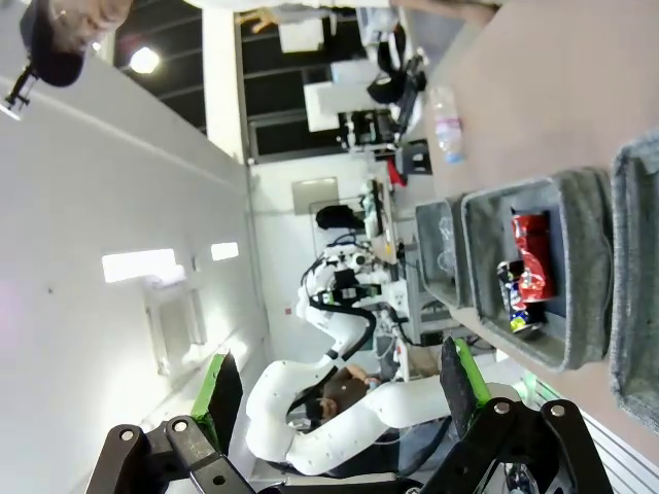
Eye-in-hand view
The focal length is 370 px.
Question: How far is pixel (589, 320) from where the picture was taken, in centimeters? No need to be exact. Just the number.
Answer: 33

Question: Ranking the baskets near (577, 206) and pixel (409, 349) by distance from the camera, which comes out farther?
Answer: pixel (409, 349)

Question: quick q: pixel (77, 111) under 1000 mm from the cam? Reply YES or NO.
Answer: NO

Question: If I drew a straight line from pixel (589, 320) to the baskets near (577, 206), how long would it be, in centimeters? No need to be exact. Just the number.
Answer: 12

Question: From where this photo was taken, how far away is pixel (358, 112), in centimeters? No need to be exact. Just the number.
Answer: 466

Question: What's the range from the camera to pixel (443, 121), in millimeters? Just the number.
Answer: 748

